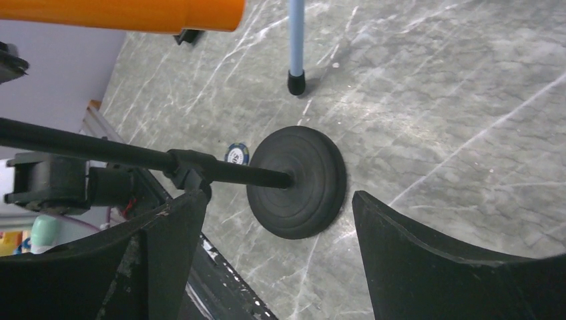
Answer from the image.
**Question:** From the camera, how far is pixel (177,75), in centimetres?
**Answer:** about 46.0 cm

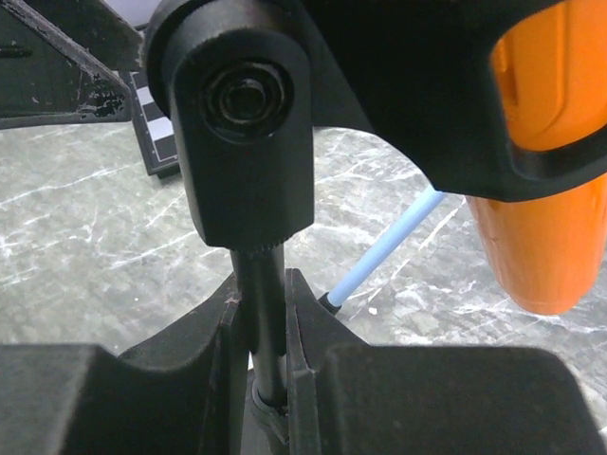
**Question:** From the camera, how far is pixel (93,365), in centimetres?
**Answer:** about 3.4 cm

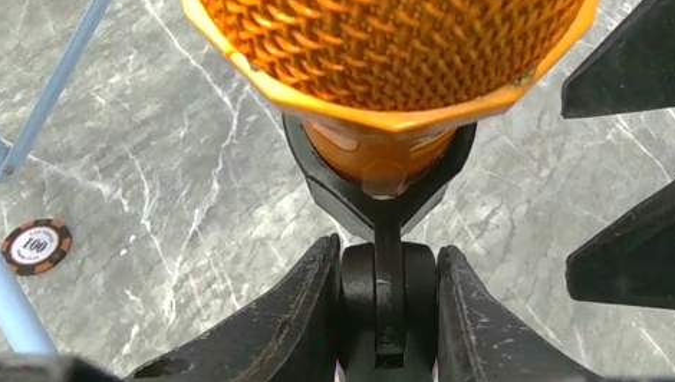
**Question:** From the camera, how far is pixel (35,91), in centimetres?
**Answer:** about 49.5 cm

